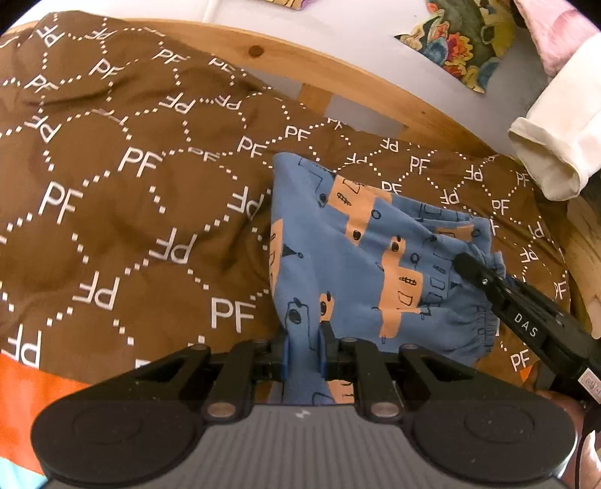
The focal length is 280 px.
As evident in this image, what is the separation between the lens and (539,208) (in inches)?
12.65

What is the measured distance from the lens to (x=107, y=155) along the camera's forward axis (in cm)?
16.3

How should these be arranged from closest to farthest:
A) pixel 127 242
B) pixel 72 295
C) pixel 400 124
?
pixel 72 295, pixel 127 242, pixel 400 124

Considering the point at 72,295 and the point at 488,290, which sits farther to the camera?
the point at 488,290

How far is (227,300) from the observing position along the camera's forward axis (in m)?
0.19

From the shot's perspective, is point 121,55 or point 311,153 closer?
point 121,55

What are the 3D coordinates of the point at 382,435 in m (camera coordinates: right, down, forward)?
(0.017, 0.037, 0.049)

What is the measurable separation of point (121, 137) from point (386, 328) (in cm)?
25.7

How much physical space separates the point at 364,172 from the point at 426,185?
10.3cm

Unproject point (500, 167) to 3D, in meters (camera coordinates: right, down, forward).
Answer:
(0.326, -0.154, 0.357)

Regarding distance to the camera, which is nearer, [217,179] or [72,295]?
[72,295]

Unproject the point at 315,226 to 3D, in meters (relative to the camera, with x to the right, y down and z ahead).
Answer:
(0.007, -0.022, 0.179)

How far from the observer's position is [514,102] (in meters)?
0.43

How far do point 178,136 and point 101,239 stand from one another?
125 millimetres

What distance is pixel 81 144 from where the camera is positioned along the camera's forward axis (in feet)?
0.49

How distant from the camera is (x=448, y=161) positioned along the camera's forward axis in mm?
372

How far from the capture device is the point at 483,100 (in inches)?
16.95

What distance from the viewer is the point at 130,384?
0.200 feet

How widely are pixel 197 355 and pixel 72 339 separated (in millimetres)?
121

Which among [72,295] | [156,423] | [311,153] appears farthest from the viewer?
[311,153]

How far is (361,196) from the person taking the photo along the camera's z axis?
219mm

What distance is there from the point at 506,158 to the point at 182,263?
0.52 metres

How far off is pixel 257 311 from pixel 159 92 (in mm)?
234
